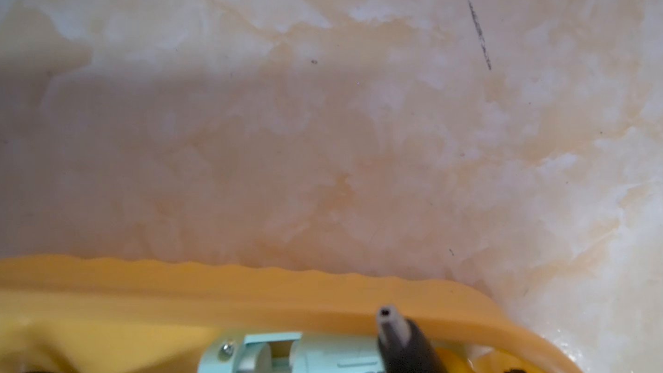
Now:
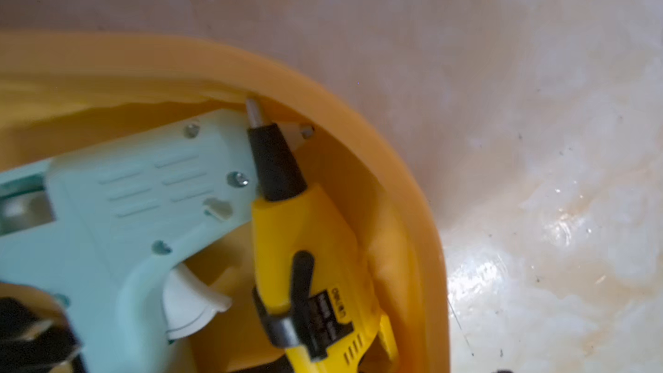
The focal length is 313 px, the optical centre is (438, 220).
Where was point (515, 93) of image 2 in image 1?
out of view
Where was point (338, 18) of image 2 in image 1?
[551, 304]
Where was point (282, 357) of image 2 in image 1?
out of view
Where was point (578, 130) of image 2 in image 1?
out of view
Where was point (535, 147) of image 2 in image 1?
out of view
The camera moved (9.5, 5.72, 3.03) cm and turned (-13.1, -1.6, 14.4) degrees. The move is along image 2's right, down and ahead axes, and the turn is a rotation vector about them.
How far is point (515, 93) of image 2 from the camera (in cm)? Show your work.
In image 1: out of view, so can't triangulate
Depth ≈ 12.8 cm
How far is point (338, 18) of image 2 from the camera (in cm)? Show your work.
In image 1: (551, 304)
Lens distortion: small, but non-square pixels can throw off triangulation
Depth ≈ 11.4 cm
